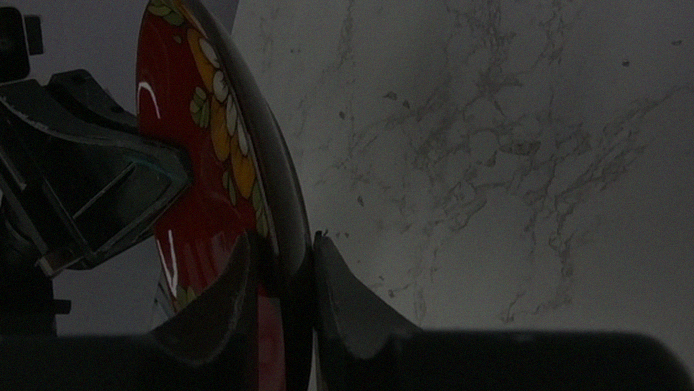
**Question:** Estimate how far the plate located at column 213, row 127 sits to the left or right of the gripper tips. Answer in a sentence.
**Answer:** Measured sideways from the fingers, the position of the plate located at column 213, row 127 is 0.027 m to the left.

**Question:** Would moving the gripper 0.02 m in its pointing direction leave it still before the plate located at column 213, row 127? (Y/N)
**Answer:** Y.

